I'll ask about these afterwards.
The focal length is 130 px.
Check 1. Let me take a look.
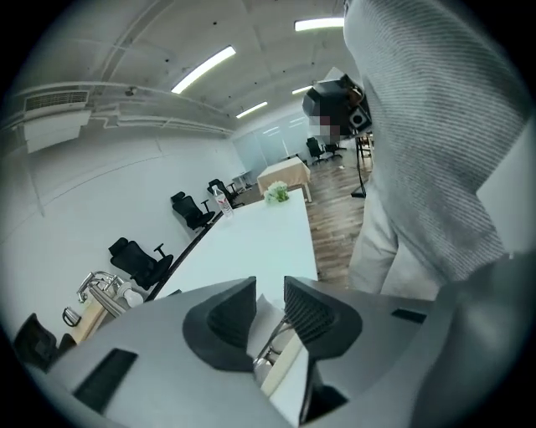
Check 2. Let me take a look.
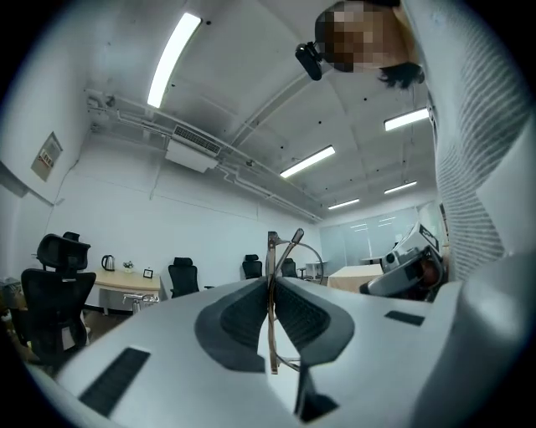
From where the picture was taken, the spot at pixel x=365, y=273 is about 1.5m away.
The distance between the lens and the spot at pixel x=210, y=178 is 2.8m.
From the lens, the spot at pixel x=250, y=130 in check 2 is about 2.3m away.
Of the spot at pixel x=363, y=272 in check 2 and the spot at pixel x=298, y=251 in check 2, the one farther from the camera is the spot at pixel x=298, y=251 in check 2.
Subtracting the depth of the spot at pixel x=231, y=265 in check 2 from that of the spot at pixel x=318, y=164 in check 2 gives 0.7m.
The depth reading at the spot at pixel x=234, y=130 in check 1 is 5.0m.
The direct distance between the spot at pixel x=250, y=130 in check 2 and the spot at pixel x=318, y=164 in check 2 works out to 2.1m.
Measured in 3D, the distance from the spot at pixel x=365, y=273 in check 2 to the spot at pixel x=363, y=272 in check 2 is 0.1m.
